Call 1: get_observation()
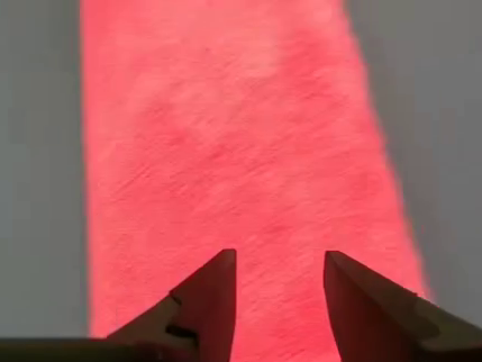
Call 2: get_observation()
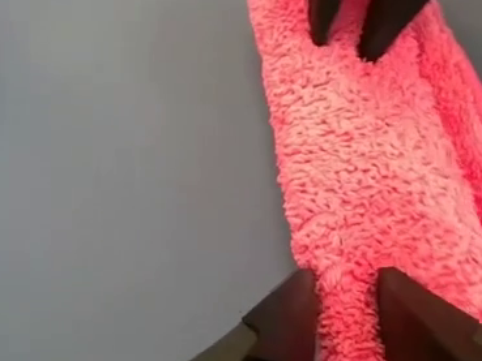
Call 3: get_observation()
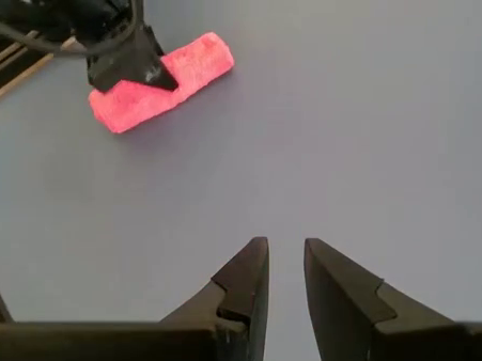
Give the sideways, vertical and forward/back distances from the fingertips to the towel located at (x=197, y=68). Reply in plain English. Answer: 0.074m left, 0.051m up and 0.325m forward to get there.
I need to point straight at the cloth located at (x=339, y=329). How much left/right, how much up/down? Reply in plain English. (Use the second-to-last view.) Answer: Needs 0.002m left and 0.008m down to point at the cloth located at (x=339, y=329).
